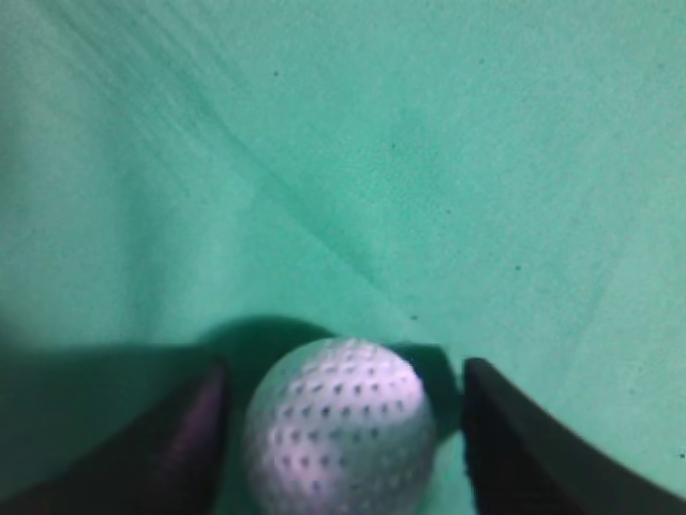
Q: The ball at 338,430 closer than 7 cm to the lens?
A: no
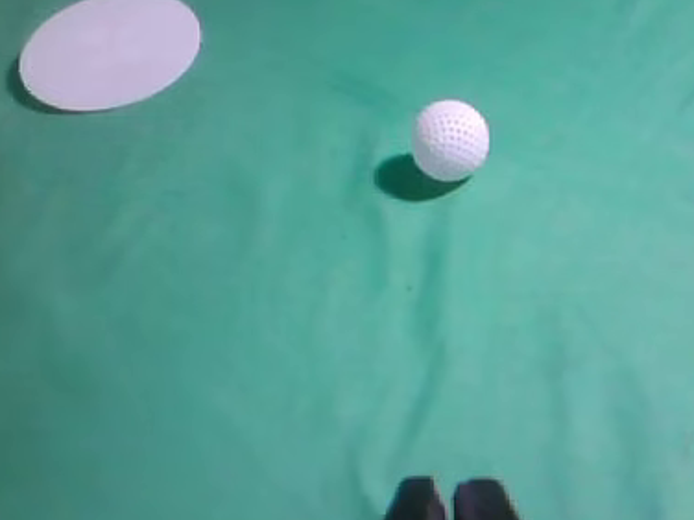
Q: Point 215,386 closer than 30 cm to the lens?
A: no
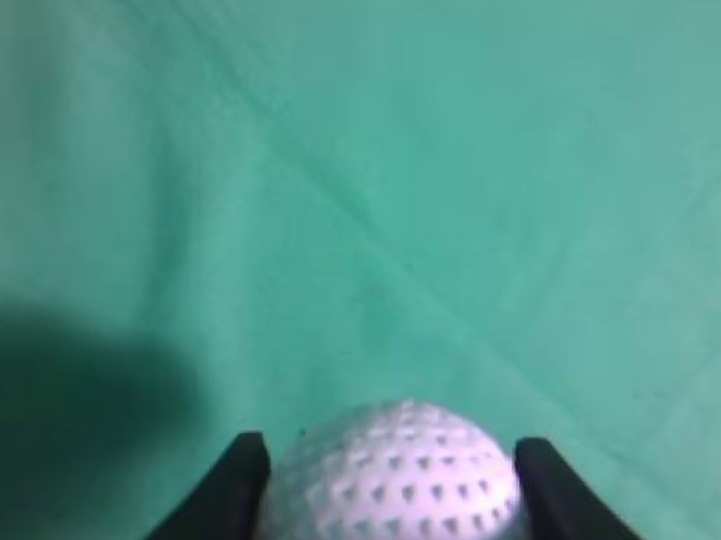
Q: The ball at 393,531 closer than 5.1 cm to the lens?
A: no
